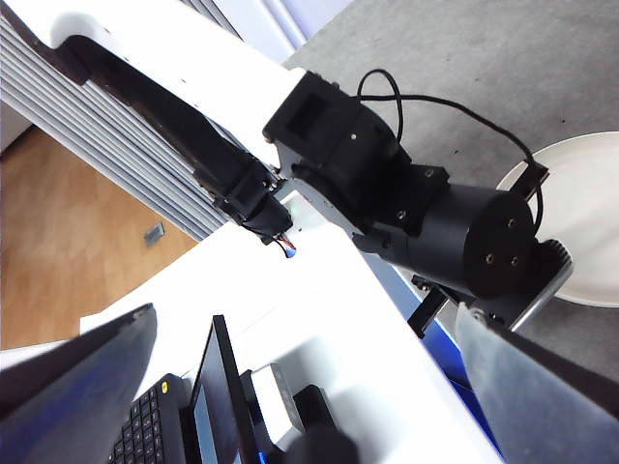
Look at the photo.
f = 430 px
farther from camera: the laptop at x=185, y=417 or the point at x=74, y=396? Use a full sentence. Of the laptop at x=185, y=417 and the point at x=74, y=396, the camera is farther from the laptop at x=185, y=417.
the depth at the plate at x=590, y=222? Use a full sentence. Measured from the camera, the plate at x=590, y=222 is 16.9 inches away.
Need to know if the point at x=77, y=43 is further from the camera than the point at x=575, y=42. no
